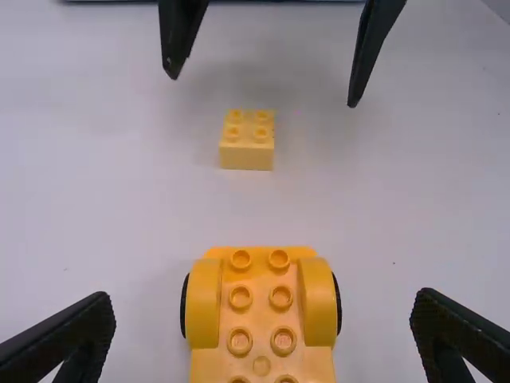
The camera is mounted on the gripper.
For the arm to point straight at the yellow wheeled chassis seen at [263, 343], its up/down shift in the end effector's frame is 0.03 meters down.
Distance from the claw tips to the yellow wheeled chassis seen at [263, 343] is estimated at 0.03 meters.
